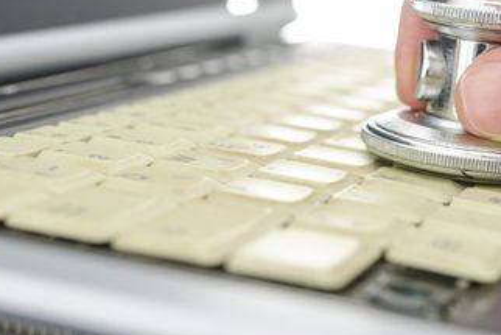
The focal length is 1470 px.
[INFO] farthest of point (371,267) and point (28,19): point (28,19)
[INFO] camera-to-yellowed keyboard key at (86,214) distance: 9.5 in
[INFO] Distance (the yellowed keyboard key at (86,214), point (103,324)): 1.1 in
[INFO] point-to-point distance point (28,19)–point (371,267): 5.6 in
